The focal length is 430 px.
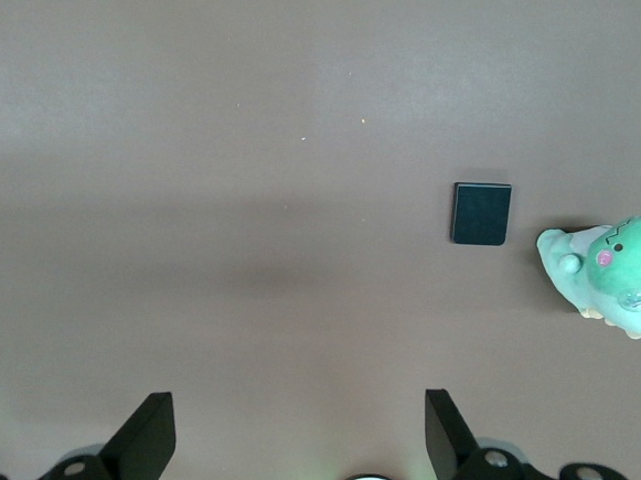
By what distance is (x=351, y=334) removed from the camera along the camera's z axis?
25.28 inches

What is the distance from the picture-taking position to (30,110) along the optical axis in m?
0.601

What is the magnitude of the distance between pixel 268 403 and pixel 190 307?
19.9cm

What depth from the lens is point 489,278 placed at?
0.602m

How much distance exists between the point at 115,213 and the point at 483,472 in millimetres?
634

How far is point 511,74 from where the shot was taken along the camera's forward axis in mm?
537

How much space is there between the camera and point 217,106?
578mm

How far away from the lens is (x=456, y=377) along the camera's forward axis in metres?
0.644

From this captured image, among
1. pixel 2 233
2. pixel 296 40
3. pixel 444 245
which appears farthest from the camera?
pixel 2 233

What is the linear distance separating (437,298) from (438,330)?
2.00 inches

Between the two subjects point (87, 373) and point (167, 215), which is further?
point (87, 373)

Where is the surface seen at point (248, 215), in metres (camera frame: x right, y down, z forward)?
(-0.102, -0.034, 0.611)

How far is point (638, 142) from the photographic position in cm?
54.1

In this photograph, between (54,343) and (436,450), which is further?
(54,343)

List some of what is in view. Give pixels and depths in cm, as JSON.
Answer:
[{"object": "phone", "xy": [481, 214], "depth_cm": 57.8}]

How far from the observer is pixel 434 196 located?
58.2 centimetres

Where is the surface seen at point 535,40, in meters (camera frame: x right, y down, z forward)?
(0.268, -0.249, 0.524)

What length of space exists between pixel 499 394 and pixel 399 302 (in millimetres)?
215
